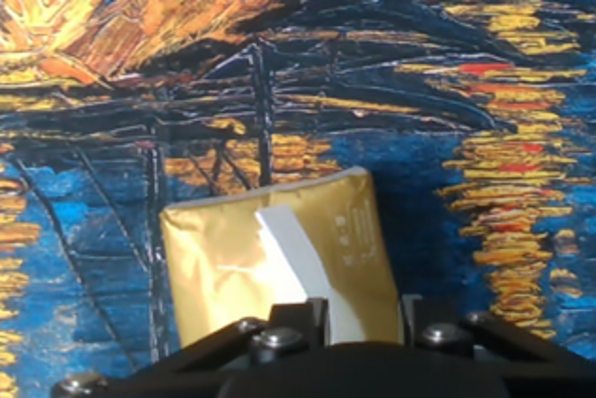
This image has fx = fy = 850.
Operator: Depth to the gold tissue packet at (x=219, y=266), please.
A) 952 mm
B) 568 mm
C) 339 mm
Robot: C)
